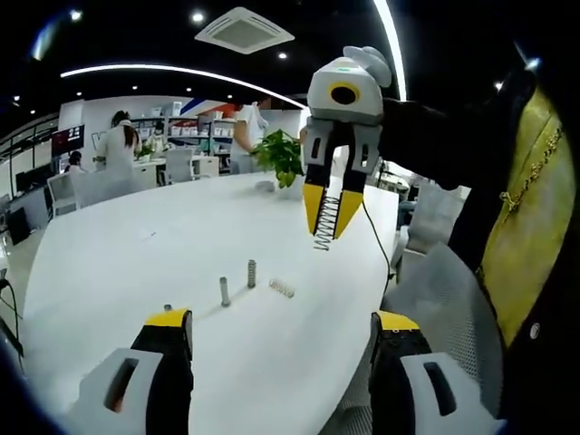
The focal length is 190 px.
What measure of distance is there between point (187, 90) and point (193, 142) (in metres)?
1.63

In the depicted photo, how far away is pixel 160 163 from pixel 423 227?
327.0 centimetres

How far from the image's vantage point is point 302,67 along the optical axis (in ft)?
9.97

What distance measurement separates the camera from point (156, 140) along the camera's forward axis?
3329 mm

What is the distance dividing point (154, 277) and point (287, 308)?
0.897 feet

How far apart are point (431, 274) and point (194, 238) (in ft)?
1.81

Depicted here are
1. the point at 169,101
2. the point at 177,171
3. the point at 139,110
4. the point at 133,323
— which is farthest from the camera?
the point at 169,101

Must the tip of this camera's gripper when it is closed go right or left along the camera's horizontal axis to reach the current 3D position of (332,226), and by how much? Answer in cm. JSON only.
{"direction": "right", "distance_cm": 4.2}

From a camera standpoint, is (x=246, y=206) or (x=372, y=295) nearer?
(x=372, y=295)

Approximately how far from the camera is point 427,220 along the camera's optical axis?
1.03m

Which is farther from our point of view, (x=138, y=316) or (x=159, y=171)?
(x=159, y=171)

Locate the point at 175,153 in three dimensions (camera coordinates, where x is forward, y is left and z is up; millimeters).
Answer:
(2247, 1547, 1018)

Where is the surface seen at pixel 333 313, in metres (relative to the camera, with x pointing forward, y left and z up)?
(0.305, -0.084, -0.153)

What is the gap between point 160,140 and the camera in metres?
3.46

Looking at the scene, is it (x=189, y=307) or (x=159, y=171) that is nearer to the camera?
(x=189, y=307)

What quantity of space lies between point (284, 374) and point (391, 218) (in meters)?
0.88

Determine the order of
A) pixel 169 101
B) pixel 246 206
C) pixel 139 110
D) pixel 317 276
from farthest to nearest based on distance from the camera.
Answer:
pixel 169 101 → pixel 139 110 → pixel 246 206 → pixel 317 276

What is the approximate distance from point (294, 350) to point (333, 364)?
0.197ft

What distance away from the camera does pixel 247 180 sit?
1271mm

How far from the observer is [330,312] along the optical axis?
1.002ft

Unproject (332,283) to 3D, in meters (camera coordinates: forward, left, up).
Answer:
(0.383, -0.099, -0.121)

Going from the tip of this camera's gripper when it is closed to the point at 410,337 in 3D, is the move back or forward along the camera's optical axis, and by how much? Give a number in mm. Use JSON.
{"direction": "back", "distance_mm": 52}

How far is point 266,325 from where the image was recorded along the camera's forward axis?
0.27 m

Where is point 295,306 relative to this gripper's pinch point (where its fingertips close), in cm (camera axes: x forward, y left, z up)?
(19.8, -1.5, -8.2)

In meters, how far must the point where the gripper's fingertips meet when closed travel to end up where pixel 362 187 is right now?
0.13

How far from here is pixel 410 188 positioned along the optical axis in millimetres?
2738

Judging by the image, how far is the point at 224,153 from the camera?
501.0 centimetres
